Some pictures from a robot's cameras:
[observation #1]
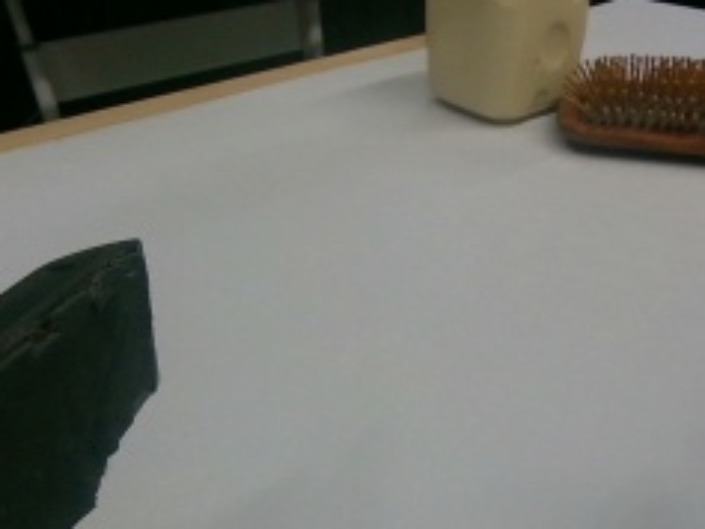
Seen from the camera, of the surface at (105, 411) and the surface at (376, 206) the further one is the surface at (376, 206).
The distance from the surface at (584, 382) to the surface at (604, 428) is 2.1 cm.
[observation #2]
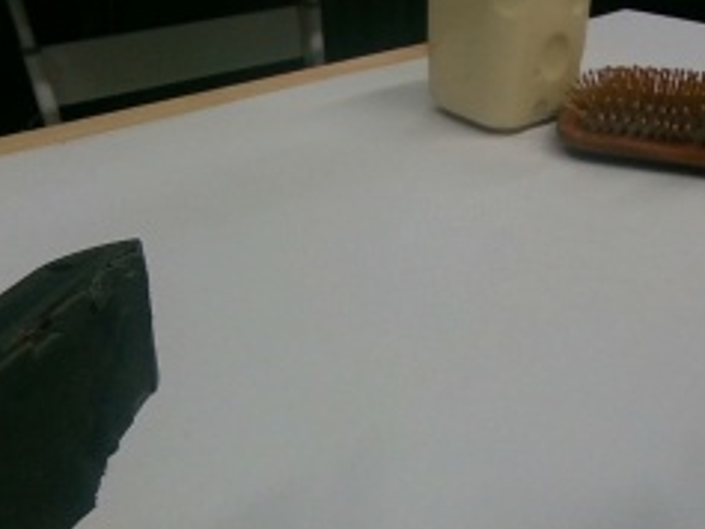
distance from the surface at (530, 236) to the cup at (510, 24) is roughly 14.0 cm
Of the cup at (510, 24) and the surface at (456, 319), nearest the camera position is the surface at (456, 319).
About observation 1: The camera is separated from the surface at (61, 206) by 34.7 cm.
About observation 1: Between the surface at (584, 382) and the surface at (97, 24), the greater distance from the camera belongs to the surface at (97, 24).
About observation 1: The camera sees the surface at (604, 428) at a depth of 19.6 cm.
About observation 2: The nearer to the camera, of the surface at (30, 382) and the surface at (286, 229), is the surface at (30, 382).
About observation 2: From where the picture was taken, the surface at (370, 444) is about 20.3 cm away.
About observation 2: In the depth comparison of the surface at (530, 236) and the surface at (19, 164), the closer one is the surface at (530, 236).
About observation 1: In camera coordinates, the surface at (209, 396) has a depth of 22.2 cm.
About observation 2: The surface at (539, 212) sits 32.1 cm from the camera.
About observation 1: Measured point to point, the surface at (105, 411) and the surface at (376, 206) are 25.1 cm apart.
